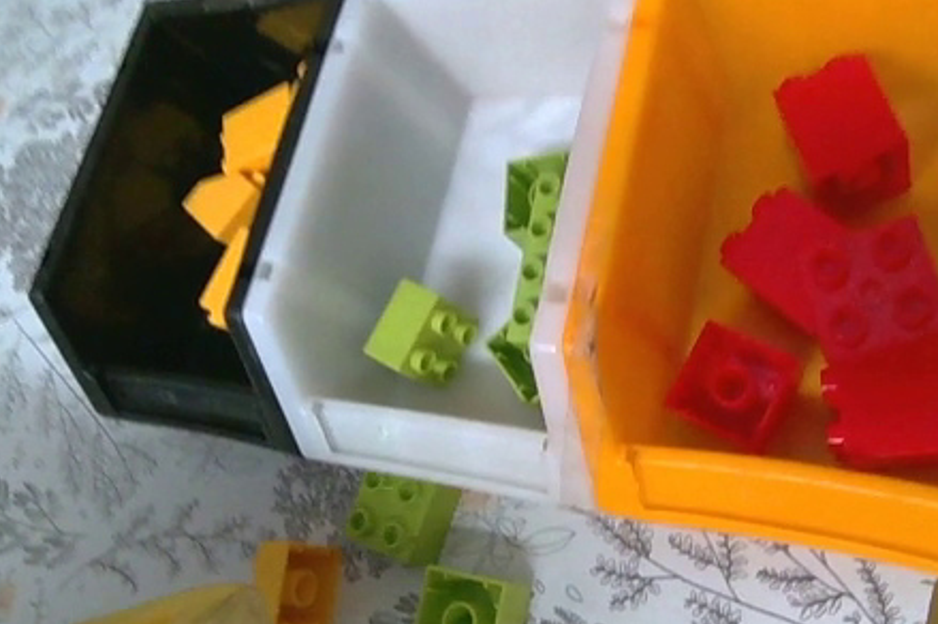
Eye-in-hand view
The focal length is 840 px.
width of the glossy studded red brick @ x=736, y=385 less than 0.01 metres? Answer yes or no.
no

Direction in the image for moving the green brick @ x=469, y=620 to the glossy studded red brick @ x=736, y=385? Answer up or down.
up

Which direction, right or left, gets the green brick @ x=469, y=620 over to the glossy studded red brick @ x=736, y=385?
right

